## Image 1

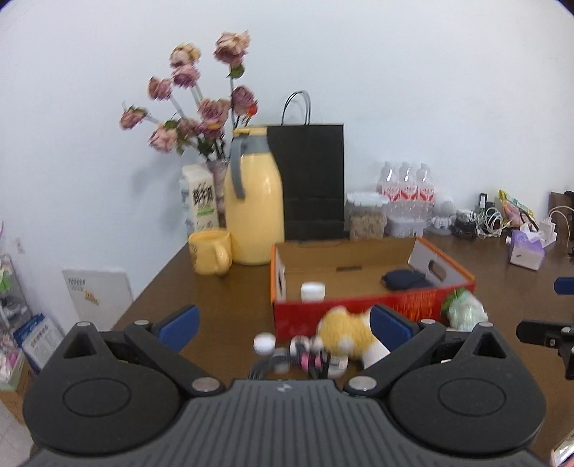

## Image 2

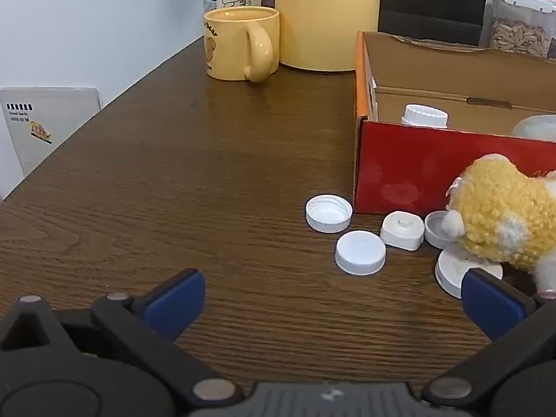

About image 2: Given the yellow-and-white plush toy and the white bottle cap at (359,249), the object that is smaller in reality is the white bottle cap.
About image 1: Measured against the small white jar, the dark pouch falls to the right in the image.
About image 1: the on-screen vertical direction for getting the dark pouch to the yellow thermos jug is up
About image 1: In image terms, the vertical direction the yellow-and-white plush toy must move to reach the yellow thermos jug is up.
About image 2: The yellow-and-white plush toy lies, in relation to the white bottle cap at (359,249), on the right side of it in the image.
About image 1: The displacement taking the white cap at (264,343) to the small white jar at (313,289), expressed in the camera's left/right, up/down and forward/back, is 0.08 m right, 0.06 m up and 0.10 m forward.
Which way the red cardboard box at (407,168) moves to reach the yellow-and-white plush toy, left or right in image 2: right.
